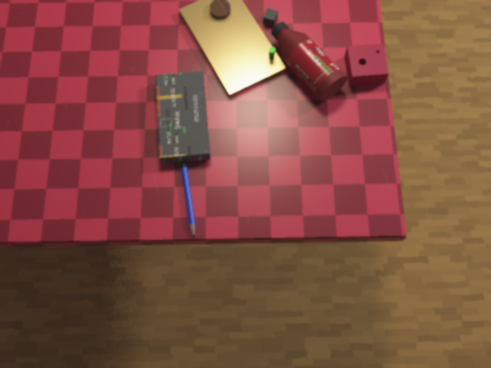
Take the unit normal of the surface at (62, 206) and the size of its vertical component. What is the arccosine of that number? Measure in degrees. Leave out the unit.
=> 0
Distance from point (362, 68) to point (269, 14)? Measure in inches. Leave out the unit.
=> 7.5
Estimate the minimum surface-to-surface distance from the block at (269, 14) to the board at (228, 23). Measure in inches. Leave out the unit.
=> 0.5
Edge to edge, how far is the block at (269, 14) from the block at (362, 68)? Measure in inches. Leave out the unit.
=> 5.3
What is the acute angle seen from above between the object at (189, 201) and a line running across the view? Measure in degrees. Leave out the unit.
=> 80
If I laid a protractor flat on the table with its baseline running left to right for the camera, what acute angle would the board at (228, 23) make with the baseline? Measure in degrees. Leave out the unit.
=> 62
